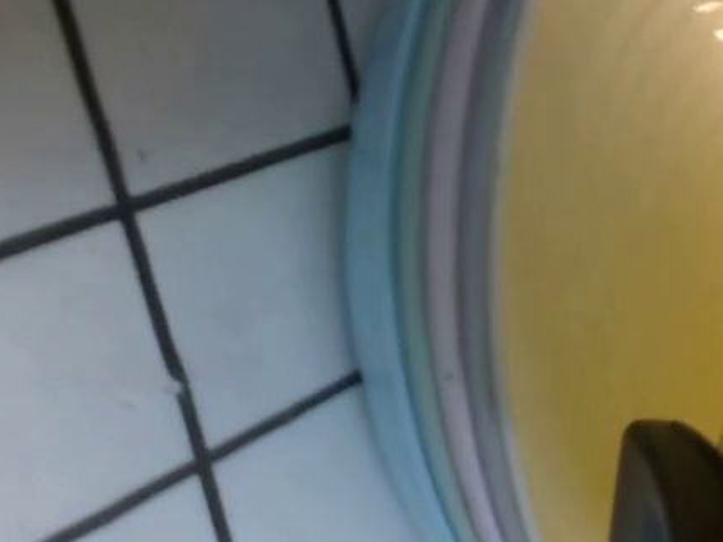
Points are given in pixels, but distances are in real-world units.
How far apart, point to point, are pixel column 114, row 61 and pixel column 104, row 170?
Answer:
2.0 cm.
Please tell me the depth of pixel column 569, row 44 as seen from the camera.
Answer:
20.8 cm.
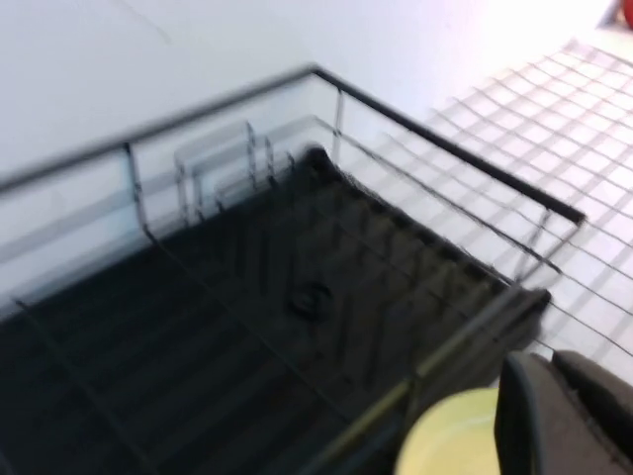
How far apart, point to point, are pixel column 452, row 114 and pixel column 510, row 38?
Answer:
14.7 cm.
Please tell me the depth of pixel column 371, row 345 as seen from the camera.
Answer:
52.2 cm.
